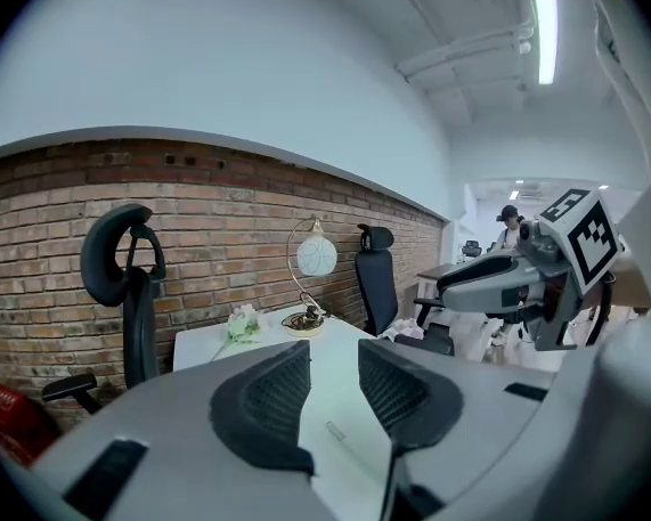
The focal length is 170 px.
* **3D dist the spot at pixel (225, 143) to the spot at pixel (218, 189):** 6.8 inches
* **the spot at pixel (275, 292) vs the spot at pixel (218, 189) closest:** the spot at pixel (218, 189)
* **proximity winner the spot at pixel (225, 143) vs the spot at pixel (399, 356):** the spot at pixel (399, 356)
